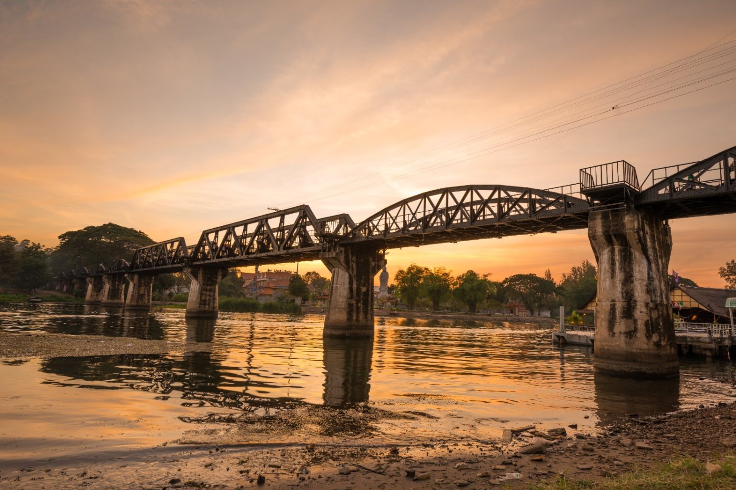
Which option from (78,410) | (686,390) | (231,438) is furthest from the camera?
(686,390)

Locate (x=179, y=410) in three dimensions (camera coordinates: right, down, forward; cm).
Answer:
(-567, 500, 1252)

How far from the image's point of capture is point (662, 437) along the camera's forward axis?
11266 mm

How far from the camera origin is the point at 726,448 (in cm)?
996

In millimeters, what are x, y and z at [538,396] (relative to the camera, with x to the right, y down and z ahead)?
(7304, 6484, 17797)

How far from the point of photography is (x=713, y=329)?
38.4m

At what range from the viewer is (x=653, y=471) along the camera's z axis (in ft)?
26.1

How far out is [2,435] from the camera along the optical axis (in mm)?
9578

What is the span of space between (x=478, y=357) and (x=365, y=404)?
67.1 feet

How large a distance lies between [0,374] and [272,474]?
15.9 m

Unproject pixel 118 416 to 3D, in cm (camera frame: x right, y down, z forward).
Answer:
(-696, 481, 1161)

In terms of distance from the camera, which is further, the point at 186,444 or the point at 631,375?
the point at 631,375

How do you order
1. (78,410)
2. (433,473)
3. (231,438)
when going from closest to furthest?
(433,473) → (231,438) → (78,410)

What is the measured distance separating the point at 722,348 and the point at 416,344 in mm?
26304

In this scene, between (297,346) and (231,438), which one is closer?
(231,438)

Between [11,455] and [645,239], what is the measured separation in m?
30.0

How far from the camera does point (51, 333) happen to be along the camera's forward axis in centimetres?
3447

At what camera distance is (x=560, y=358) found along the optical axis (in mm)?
34625

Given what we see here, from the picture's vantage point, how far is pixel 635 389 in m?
20.7

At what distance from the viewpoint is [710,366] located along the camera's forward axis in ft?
100

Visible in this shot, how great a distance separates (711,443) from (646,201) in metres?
18.9

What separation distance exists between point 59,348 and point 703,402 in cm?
3414

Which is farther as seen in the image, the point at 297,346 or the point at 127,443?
the point at 297,346
